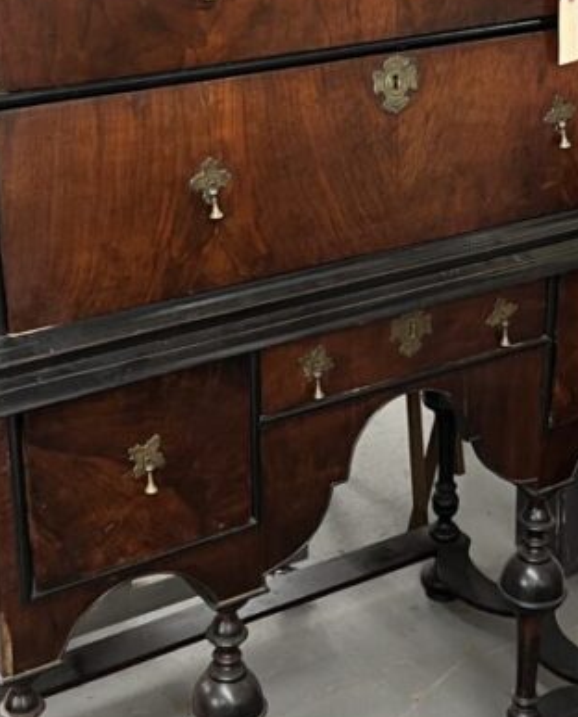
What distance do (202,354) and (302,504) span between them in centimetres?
27

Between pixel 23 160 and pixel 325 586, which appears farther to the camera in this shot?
pixel 325 586

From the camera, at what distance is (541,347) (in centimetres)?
173

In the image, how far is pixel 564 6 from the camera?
1555 mm

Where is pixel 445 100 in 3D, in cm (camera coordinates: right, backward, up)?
(16, -154, 27)

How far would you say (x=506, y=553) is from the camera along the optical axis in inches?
104

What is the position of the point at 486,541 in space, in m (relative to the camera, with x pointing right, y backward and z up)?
(0.35, -2.68, -0.32)

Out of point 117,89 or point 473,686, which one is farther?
point 473,686

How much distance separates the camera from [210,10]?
1353mm

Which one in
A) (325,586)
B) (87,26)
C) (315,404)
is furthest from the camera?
(325,586)

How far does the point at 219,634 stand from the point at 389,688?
72cm

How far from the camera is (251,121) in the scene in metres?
1.42

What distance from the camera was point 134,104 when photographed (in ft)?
4.40

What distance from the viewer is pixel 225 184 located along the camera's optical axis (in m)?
1.42

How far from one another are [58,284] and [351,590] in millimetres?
1285

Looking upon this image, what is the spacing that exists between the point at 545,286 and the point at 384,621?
3.00 feet

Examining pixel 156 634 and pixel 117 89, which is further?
pixel 156 634

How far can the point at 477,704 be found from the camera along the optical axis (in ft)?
7.37

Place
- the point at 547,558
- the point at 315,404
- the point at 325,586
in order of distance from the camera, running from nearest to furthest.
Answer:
the point at 315,404
the point at 547,558
the point at 325,586

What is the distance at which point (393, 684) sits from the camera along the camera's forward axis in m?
2.29

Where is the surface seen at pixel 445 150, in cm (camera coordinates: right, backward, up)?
(17, -156, 22)

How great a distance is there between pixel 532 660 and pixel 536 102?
73 centimetres

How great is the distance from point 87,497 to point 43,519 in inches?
1.9
